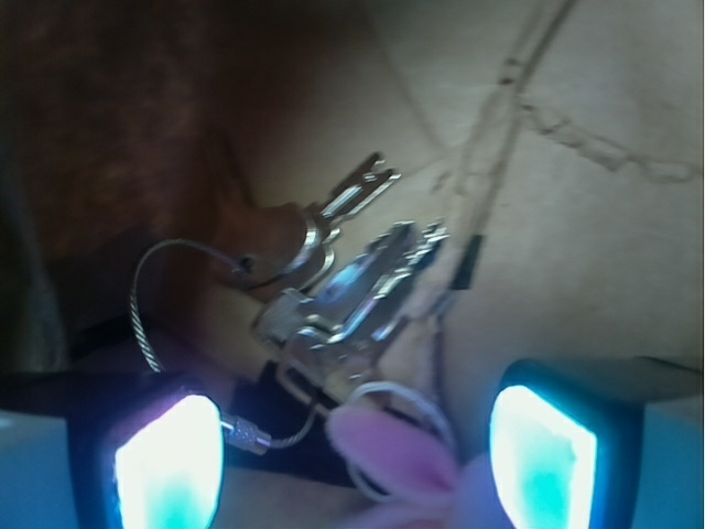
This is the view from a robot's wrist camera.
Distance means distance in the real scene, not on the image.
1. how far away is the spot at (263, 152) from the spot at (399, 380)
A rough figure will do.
0.08 meters
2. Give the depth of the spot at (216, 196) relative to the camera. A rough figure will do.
0.12 meters
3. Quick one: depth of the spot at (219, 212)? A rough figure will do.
0.12 meters
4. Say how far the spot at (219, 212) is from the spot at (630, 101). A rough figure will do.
0.12 meters
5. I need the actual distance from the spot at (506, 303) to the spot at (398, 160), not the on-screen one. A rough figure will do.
0.05 meters
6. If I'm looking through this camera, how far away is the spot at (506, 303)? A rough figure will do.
0.09 meters
